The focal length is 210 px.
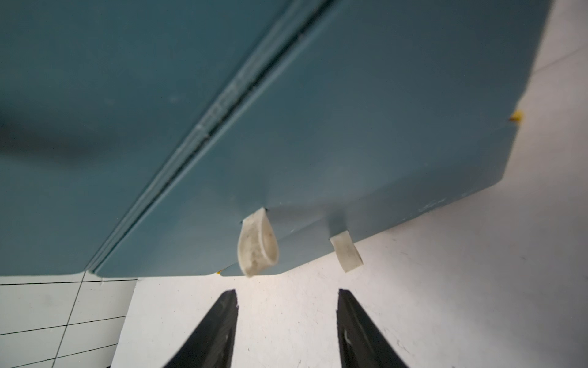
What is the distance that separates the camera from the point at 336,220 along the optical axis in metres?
0.118

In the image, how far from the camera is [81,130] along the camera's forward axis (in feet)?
0.146

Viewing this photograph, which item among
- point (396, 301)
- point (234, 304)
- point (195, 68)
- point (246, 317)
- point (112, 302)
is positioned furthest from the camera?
point (112, 302)

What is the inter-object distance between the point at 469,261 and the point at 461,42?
131 mm

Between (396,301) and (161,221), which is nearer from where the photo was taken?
(161,221)

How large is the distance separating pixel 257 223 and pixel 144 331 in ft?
1.529

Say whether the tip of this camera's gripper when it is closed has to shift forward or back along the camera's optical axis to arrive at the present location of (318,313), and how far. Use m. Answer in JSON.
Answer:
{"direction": "forward", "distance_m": 0.081}

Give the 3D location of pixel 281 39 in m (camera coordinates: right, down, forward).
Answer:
(-0.001, -0.026, 0.040)

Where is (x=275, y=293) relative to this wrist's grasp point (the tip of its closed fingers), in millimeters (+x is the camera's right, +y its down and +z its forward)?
(-12, 54, 116)

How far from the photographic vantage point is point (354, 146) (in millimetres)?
60

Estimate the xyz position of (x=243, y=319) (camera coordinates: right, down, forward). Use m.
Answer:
(-0.048, 0.140, 0.230)

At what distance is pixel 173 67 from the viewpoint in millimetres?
40

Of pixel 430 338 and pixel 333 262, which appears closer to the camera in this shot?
pixel 430 338

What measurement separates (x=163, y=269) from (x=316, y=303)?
0.125 metres

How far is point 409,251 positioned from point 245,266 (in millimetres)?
125

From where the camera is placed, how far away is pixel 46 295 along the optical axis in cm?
41.9

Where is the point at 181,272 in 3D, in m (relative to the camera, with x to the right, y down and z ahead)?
(-0.069, 0.054, 0.135)

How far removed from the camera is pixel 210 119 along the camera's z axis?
0.049m

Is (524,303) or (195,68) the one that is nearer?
(195,68)

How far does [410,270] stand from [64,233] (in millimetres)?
184

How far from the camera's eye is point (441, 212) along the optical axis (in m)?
0.140

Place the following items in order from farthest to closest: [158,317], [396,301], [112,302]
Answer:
[112,302] > [158,317] > [396,301]

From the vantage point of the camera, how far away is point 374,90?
0.048 meters

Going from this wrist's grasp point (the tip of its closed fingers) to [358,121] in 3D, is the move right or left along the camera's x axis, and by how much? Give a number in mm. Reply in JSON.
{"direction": "right", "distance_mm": 18}

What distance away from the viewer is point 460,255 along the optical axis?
12.8 centimetres

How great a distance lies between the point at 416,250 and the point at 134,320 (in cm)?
54.9

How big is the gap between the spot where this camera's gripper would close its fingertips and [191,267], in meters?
0.071
